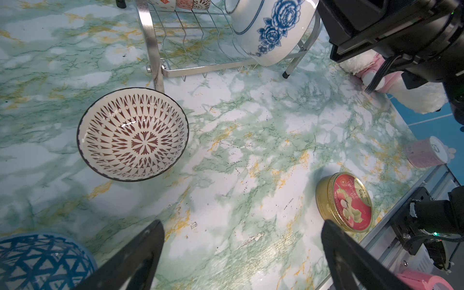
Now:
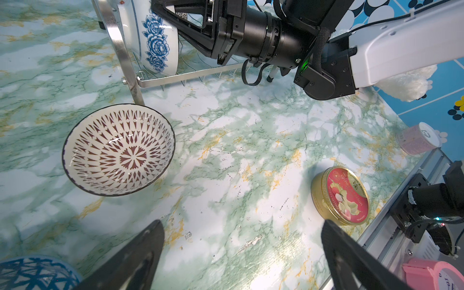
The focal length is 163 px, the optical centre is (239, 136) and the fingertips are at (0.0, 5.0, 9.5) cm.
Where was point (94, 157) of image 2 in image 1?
[107, 139]
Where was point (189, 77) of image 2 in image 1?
[210, 69]
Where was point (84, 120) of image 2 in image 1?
[99, 101]
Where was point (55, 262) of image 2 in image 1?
[68, 241]
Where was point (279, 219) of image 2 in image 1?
[282, 218]
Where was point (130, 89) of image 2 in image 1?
[153, 77]
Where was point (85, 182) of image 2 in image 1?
[98, 164]
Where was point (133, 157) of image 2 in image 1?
[144, 143]
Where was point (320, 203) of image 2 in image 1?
[324, 206]
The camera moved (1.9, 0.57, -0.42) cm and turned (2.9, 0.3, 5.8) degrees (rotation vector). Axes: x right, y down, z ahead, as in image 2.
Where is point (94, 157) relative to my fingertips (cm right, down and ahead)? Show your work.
Match in image 1: (107, 139)
Lens distortion: small
Corrected for the turn = (107, 139) rotated by (-2.9, -0.3, -5.8) degrees = (106, 161)
Disparity in x = 106 - 94 = 12 px
Pixels from centre = 106 - 239 = -133 px
Depth = (focal length * move right - pixels from centre * move ahead) / disparity = (163 * 1.9 - (-133) * (-0.42)) / 12 = (309.7 - 55.86) / 12 = 253.84 / 12 = 21.2 cm
Right of the camera ≈ -19.0 cm
Down from the camera ≈ 2.6 cm
From the fingertips = (right, down, depth) - fingertips = (-19.0, 2.6, 21.2) - (0.0, 5.0, 9.5) = (-19.0, -2.4, 11.7) cm
If I closed now, would that point be between the fingertips? no
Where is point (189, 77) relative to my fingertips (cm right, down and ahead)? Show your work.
Match in image 1: (210, 69)
Lens distortion: small, but non-square pixels can throw off triangulation
Estimated depth ≈ 25.6 cm
Right of the camera ≈ -8.0 cm
Down from the camera ≈ -8.8 cm
From the fingertips = (right, down, depth) - fingertips = (-8.0, -8.8, 25.6) - (0.0, 5.0, 9.5) = (-8.0, -13.8, 16.1) cm
If I closed now, would that point be between the fingertips? no
